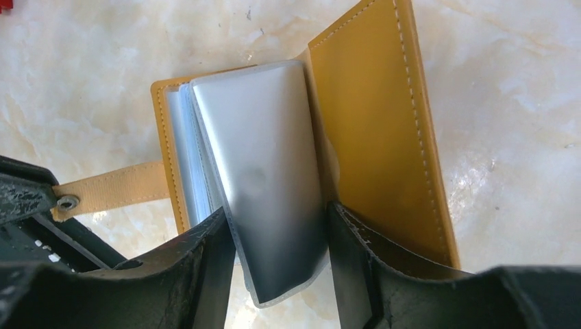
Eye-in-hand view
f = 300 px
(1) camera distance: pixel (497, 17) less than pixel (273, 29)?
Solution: yep
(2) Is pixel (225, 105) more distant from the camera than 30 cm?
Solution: nope
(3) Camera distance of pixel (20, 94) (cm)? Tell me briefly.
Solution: Maybe 21.5 cm.
